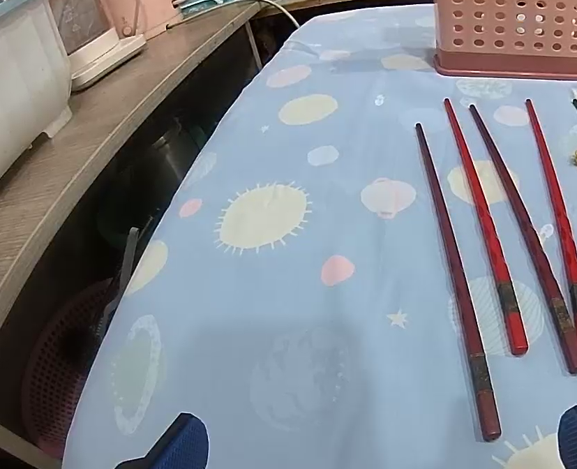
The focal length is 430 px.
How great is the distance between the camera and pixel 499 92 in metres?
0.327

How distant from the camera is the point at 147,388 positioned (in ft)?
0.708

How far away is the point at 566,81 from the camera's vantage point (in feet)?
1.065

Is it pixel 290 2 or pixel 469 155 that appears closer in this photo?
pixel 469 155

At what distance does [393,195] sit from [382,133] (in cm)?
7.6

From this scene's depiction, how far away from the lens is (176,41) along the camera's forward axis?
1.948 feet

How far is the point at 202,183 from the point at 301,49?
0.259 m

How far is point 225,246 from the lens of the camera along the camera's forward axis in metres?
0.274

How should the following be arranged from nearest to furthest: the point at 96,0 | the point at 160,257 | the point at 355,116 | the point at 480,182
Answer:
the point at 480,182 → the point at 160,257 → the point at 355,116 → the point at 96,0

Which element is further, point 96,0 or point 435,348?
point 96,0

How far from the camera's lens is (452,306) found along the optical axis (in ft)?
0.642

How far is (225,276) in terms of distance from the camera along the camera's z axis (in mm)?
255

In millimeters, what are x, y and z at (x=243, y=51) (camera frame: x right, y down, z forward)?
(-98, -344, 762)

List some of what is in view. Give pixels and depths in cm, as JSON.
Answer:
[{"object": "desk", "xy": [308, 223], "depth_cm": 26.6}]

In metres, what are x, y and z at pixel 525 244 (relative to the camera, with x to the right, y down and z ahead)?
(0.128, 0.003, 0.209)

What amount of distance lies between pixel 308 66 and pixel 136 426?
381 millimetres

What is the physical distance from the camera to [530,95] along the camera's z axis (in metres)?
0.316

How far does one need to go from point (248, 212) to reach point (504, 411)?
203mm
